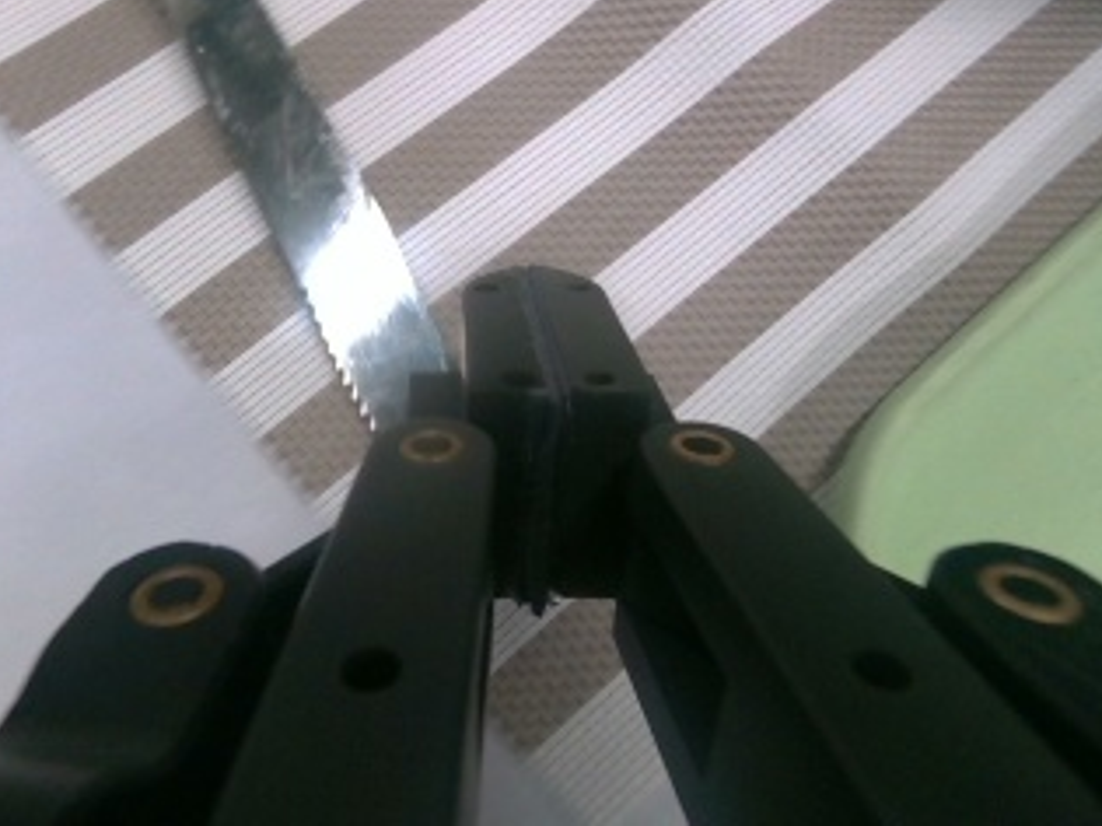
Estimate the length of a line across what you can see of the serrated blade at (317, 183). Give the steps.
True span ≈ 1.5 cm
Edges: (259, 212), (350, 168)
Apparent span = sqrt((350 - 259)^2 + (212 - 168)^2) = 101 px
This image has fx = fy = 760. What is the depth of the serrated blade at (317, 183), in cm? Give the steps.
Distance = focal length * true span / apparent span = 760 * 1.5 / 101 = 11.3 cm
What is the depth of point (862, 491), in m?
0.106
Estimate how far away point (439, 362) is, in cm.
10.3
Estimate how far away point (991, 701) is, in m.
0.050
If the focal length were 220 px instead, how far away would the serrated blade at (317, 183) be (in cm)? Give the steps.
Distance = focal length * true span / apparent span = 220 * 1.5 / 101 = 3.3 cm
